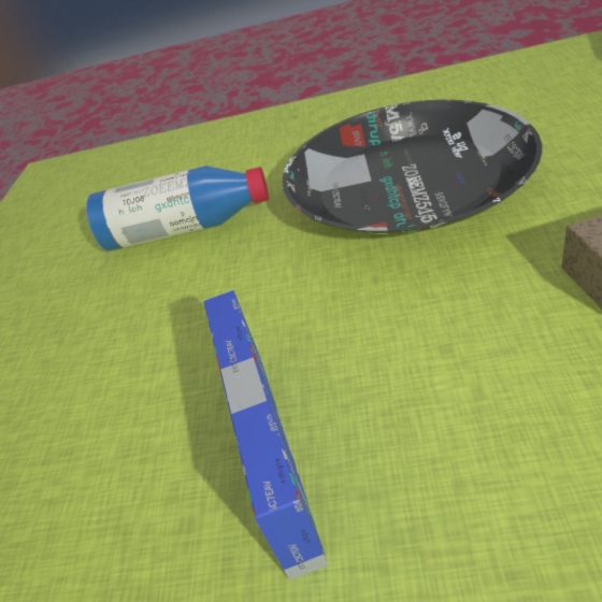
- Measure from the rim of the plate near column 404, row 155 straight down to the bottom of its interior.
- ~0.8 inches
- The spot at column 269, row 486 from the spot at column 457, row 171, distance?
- ~13.3 inches
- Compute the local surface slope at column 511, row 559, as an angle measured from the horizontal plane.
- ~0 deg
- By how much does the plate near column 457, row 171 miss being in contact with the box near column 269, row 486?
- ~4.4 inches
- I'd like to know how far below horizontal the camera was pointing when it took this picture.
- ~40 deg
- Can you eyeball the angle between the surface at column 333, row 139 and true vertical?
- ~48 deg
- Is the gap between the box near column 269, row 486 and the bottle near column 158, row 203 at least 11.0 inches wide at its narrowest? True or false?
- false
